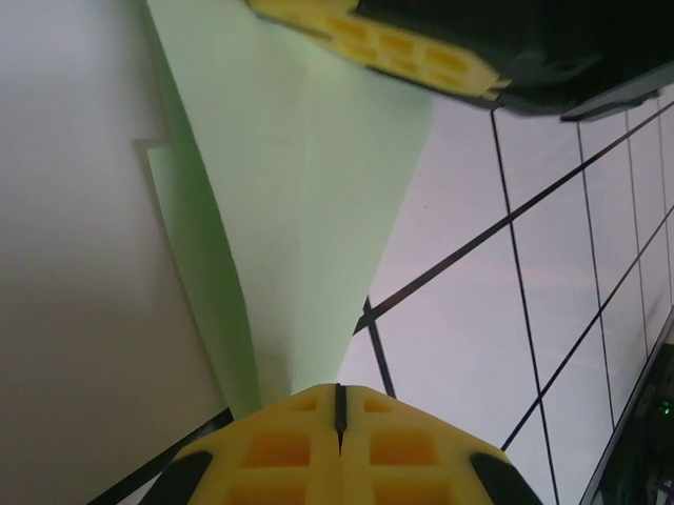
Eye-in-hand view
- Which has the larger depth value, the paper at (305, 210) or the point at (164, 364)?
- I'd go with the paper at (305, 210).
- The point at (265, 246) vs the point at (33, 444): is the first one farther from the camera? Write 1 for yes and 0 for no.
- 1
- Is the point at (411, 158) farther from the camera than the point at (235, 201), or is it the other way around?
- the point at (411, 158)
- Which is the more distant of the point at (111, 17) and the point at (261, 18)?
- I think the point at (261, 18).
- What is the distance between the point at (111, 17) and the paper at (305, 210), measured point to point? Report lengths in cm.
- About 6.1 centimeters, straight-line.
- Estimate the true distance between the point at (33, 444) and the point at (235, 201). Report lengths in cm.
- About 6.3 centimeters, straight-line.
